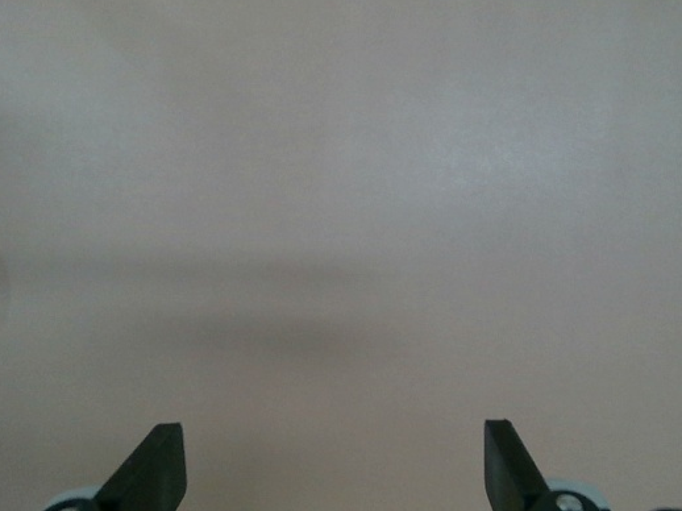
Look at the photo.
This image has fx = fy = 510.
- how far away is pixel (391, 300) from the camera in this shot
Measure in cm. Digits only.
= 62.5
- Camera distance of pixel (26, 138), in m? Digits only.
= 0.654
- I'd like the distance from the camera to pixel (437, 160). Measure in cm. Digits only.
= 60.1
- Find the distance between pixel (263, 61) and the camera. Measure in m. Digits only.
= 0.611
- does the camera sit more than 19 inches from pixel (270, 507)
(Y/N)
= Y
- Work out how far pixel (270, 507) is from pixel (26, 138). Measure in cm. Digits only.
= 56.2
